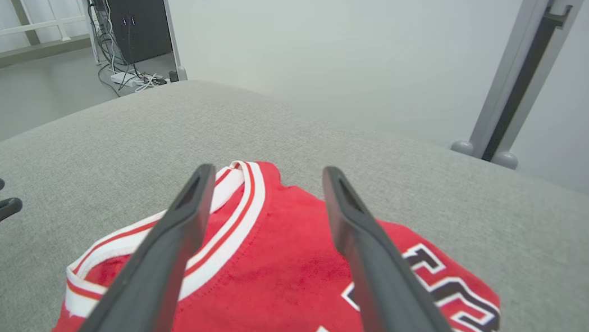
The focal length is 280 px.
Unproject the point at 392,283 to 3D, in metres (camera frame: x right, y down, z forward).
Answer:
(0.023, 0.028, 0.068)

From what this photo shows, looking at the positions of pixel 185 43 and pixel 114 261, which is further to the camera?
pixel 185 43

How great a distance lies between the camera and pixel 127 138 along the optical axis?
340mm

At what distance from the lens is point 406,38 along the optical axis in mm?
574

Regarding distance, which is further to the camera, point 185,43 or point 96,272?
point 185,43

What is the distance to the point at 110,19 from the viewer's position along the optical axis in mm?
1377

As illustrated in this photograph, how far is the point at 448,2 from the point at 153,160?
1.856 feet

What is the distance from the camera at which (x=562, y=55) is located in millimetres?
463

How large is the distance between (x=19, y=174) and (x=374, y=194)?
15.06 inches

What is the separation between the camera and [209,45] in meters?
0.912

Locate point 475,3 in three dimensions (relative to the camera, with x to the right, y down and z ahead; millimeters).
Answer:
(316, -283, 488)

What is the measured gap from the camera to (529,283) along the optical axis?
0.197 m

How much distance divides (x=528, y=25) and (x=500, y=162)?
0.255 metres

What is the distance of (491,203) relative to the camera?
26.7 centimetres

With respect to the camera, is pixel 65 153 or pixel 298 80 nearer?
pixel 65 153

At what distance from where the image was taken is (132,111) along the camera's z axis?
41.5cm

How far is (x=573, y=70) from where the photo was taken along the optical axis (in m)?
0.463

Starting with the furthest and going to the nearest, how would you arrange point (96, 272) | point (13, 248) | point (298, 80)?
point (298, 80) > point (13, 248) > point (96, 272)

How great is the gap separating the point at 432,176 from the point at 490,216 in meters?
0.064

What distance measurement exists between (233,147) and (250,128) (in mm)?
56

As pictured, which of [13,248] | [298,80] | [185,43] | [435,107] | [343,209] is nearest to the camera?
[343,209]

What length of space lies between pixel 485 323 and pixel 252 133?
11.38 inches

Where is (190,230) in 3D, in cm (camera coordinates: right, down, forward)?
(-3.1, 1.9, 7.9)
